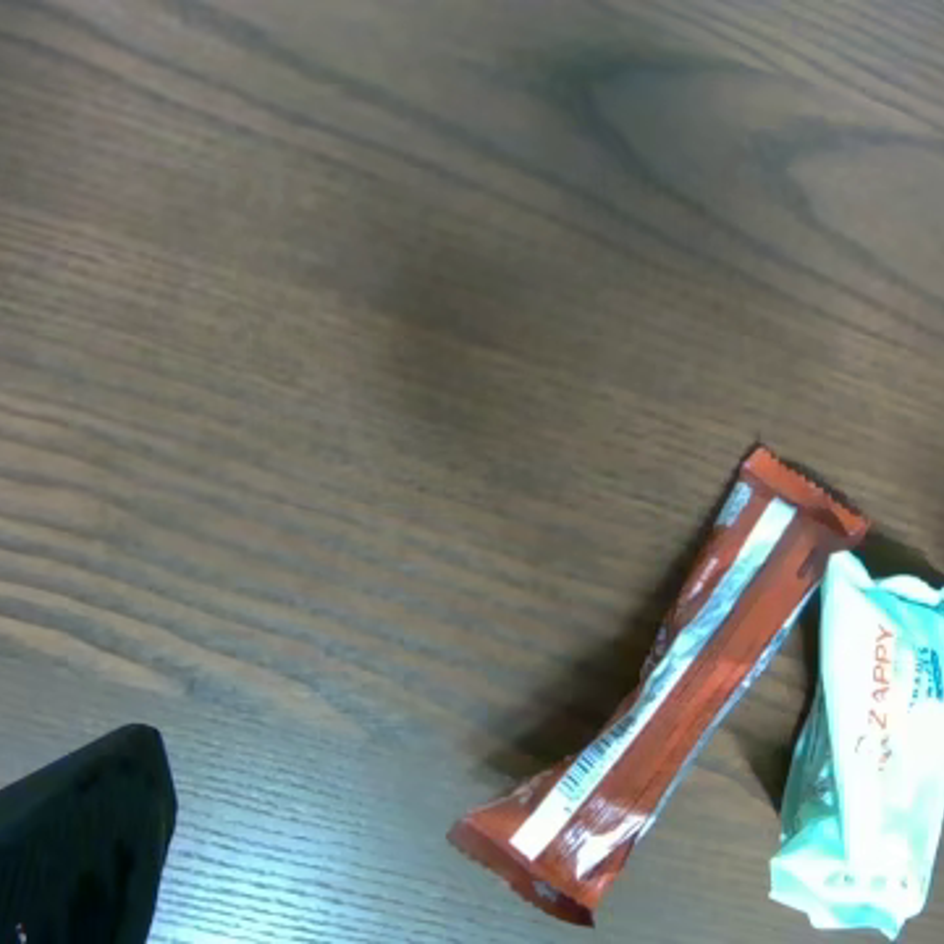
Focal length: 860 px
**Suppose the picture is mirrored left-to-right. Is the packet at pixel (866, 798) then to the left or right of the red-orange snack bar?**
left

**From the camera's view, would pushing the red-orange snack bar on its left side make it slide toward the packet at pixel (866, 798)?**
yes

